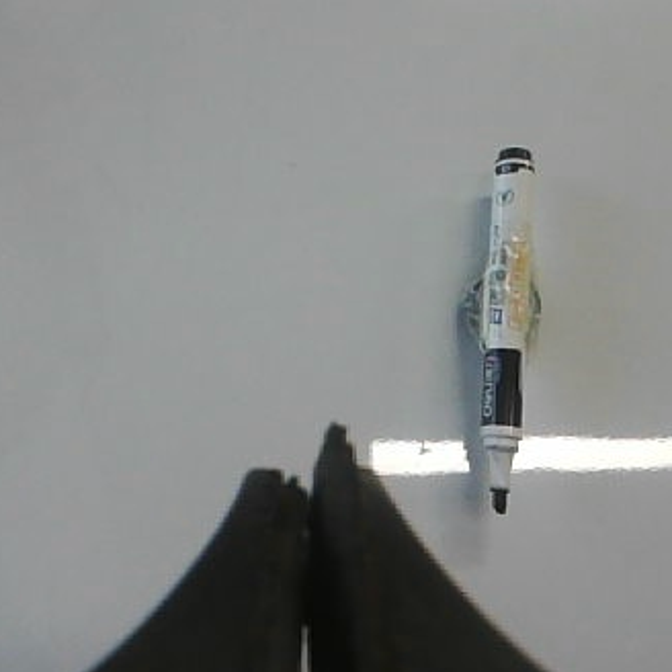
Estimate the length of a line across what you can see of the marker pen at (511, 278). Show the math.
Physical size ≈ 13.5 cm
Edge pixels: (496, 510), (520, 149)
Size in pixels = sqrt((520 - 496)^2 + (510 - 149)^2) = 362 px
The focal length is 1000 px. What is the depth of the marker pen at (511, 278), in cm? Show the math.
Depth = focal length * physical size / size in pixels = 1000 * 13.5 / 362 = 37.3 cm
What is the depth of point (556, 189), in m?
0.402
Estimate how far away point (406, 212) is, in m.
0.398
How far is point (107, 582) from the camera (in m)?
0.364
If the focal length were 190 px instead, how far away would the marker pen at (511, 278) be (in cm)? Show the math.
Depth = focal length * physical size / size in pixels = 190 * 13.5 / 362 = 7.1 cm
